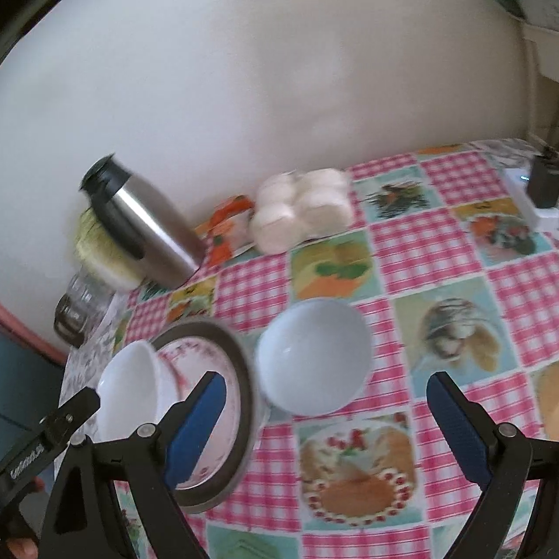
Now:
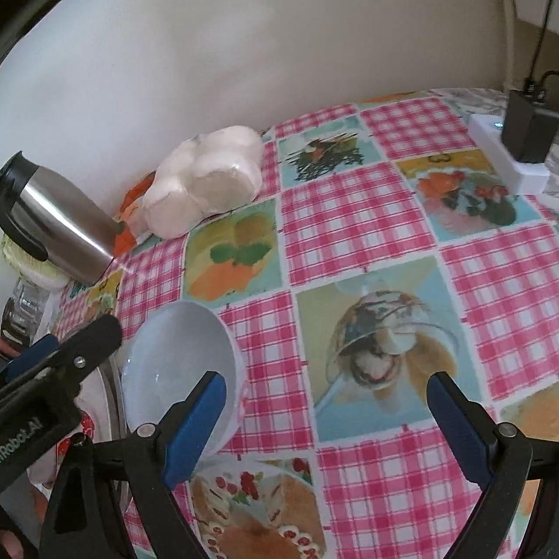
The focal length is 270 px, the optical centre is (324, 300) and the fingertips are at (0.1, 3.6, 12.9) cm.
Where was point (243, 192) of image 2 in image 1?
[343, 224]
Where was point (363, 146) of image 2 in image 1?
[426, 193]
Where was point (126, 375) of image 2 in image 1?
[260, 353]
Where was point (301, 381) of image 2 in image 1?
[399, 358]
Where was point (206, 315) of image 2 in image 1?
[344, 308]
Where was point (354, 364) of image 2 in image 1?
[435, 345]
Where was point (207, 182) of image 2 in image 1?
[317, 212]
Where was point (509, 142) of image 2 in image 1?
[531, 193]
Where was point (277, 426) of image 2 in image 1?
[381, 391]
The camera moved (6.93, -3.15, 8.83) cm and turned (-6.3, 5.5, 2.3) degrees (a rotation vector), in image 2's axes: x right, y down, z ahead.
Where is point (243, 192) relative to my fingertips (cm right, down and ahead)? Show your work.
In image 1: (343, 224)
Lens distortion: too large to triangulate
Estimated depth ≈ 25.7 cm
Right of the camera ≈ -8.4 cm
Down from the camera ≈ -11.3 cm
Offset = (right, down, depth) − fingertips = (-8.4, -11.3, 25.7) − (0.1, 3.6, 12.9) = (-8.5, -14.9, 12.8) cm
Would closing now pinch that exact spot? no
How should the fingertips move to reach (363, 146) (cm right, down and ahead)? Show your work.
In image 1: (426, 193)
Lens distortion: too large to triangulate
Estimated depth ≈ 27.6 cm
Right of the camera ≈ 4.6 cm
Down from the camera ≈ -18.1 cm
Offset = (right, down, depth) − fingertips = (4.6, -18.1, 27.6) − (0.1, 3.6, 12.9) = (4.5, -21.7, 14.7) cm
Would closing now pinch that exact spot? no
